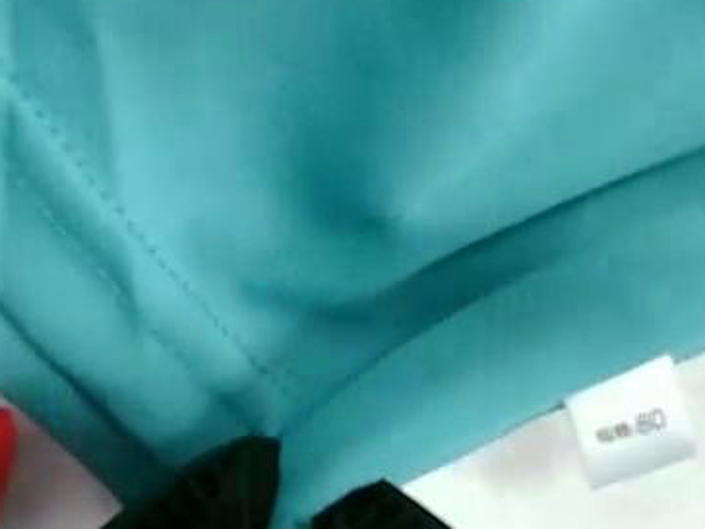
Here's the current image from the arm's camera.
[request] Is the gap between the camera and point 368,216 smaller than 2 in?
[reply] No
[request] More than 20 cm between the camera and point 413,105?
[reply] No
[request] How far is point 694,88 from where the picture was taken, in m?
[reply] ~0.126 m
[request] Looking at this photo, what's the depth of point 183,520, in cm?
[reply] ~10.8 cm
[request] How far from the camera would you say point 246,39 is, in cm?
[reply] ~11.8 cm
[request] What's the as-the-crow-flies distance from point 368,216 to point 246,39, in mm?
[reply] ~29 mm
